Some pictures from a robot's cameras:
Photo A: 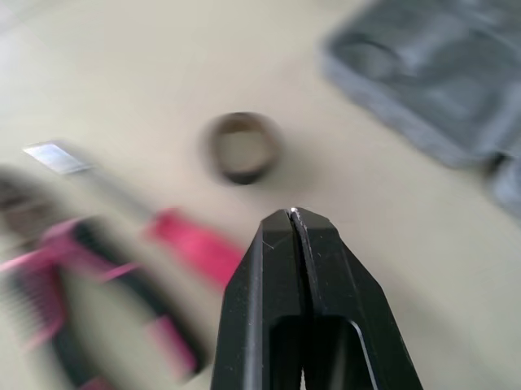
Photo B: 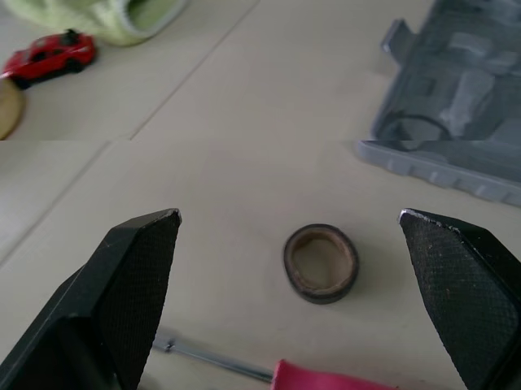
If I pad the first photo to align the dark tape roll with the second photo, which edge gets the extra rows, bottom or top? top
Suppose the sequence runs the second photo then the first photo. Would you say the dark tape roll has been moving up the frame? yes
